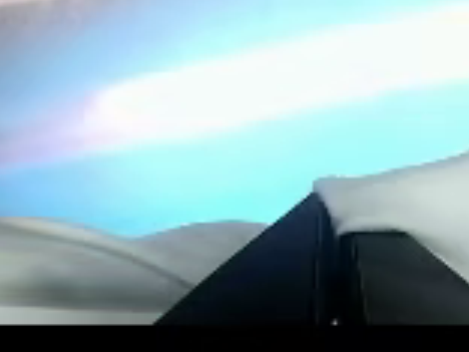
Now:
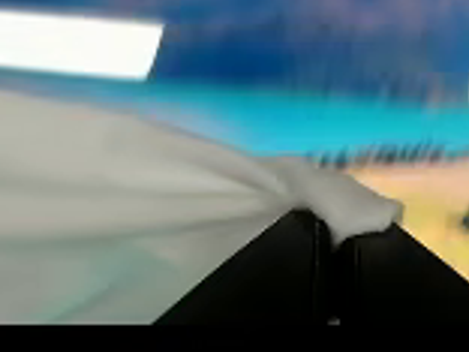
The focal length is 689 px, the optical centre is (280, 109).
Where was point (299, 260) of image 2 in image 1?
on the gripper
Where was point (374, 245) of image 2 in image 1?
on the gripper
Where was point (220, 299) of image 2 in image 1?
on the gripper
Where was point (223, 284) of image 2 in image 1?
on the gripper
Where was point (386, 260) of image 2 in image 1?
on the gripper
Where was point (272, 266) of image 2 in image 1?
on the gripper
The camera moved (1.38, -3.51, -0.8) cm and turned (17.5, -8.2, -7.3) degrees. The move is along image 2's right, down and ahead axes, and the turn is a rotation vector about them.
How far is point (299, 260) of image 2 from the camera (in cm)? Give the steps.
In image 1: it moves with the camera, so can't triangulate
Estimated depth ≈ 12.1 cm
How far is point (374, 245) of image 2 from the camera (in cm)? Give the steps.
In image 1: it moves with the camera, so can't triangulate
Estimated depth ≈ 13.0 cm
